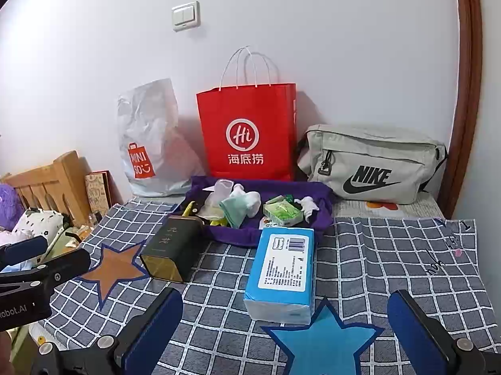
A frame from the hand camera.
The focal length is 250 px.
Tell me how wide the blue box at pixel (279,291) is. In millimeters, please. approx. 90 mm
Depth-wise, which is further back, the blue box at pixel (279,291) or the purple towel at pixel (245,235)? the purple towel
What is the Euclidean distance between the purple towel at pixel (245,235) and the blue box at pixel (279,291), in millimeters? approx. 166 mm
